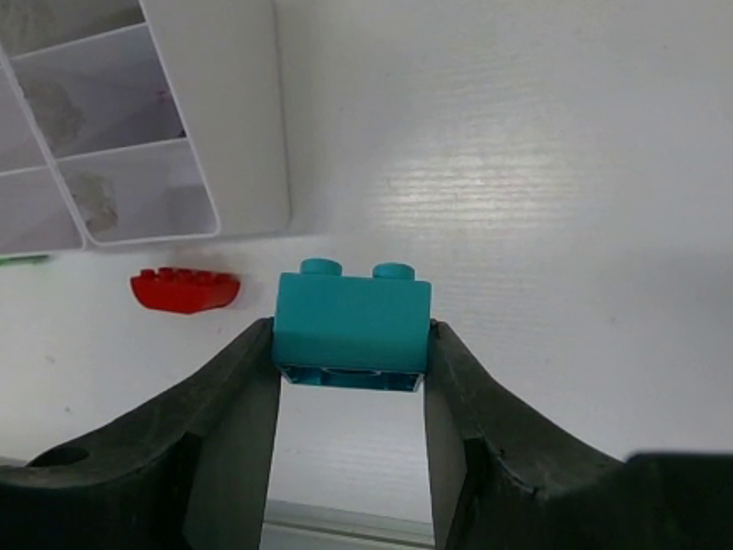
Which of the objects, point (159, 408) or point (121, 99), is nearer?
point (159, 408)

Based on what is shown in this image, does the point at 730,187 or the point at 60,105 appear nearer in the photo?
the point at 730,187

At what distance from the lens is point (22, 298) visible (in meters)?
0.517

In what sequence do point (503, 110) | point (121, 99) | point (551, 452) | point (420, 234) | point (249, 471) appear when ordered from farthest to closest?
point (121, 99) > point (420, 234) > point (503, 110) > point (249, 471) > point (551, 452)

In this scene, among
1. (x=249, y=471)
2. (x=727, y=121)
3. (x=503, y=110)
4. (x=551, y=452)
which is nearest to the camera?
(x=551, y=452)

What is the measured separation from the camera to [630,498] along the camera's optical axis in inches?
1.41

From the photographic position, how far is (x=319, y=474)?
414mm

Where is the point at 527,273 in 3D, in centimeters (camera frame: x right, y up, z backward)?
(8.4, 0.1, -34.5)

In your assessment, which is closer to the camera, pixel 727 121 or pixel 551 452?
pixel 551 452

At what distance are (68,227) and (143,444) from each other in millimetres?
424

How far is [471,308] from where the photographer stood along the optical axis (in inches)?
14.17

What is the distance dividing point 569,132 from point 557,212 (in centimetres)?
4.0

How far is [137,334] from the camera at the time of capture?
1.535ft

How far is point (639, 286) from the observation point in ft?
1.055

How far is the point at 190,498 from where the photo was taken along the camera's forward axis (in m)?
0.078

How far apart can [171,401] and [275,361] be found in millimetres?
39

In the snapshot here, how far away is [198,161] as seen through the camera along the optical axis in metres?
0.323

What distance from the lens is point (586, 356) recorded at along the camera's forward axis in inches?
13.22

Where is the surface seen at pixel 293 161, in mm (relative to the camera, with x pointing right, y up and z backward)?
(-44, 68, -399)

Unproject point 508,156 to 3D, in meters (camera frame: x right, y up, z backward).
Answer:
(0.074, 0.062, -0.342)

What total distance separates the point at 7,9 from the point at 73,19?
1.55 inches

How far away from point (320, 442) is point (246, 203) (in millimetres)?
154

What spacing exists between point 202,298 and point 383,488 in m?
0.155
